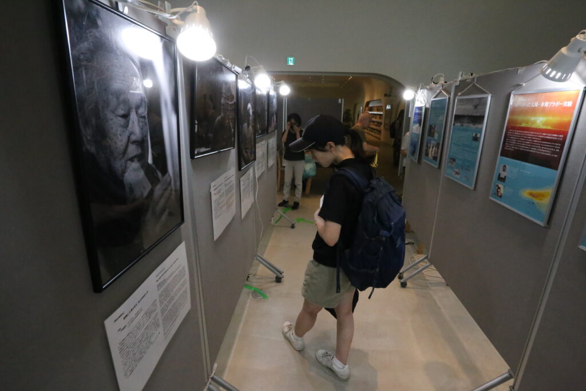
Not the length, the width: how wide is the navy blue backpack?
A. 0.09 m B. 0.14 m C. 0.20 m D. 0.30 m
D. 0.30 m
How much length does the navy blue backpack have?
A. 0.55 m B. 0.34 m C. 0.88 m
A. 0.55 m
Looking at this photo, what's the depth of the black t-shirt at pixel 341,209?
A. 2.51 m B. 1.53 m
B. 1.53 m
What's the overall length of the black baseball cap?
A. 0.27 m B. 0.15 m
A. 0.27 m
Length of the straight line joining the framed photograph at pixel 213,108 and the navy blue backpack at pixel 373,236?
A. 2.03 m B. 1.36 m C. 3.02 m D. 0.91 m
D. 0.91 m
